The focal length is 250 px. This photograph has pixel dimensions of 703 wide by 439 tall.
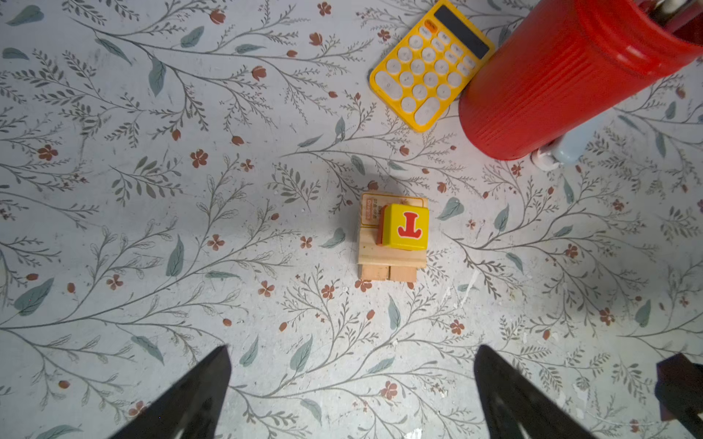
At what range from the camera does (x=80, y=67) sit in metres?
0.24

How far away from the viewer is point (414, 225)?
0.591 feet

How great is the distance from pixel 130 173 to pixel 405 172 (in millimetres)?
270

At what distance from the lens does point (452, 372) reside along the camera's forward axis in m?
0.24

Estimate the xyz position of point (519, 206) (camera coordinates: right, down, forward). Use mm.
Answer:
(192, -14, 283)

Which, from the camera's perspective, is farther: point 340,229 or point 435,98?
point 435,98

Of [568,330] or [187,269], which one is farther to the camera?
[568,330]

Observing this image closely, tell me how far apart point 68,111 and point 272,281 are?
244 millimetres

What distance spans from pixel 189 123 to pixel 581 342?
1.528ft

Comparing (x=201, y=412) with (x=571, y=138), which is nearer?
(x=201, y=412)

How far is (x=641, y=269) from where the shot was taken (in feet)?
0.96

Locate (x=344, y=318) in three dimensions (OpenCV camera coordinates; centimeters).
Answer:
(-0.7, 9.0, 23.9)

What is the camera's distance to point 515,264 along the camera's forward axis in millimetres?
271

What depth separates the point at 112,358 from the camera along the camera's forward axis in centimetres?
20.8

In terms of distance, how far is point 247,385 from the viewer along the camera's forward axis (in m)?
0.22

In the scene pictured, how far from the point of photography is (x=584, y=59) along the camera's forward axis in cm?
16.7

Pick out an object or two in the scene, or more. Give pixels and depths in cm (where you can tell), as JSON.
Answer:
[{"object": "yellow lettered cube", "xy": [405, 227], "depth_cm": 17.9}, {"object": "red cube", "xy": [380, 231]}, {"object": "wood block tower", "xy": [392, 262], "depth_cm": 21.0}]

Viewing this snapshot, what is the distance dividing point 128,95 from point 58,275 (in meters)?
0.17
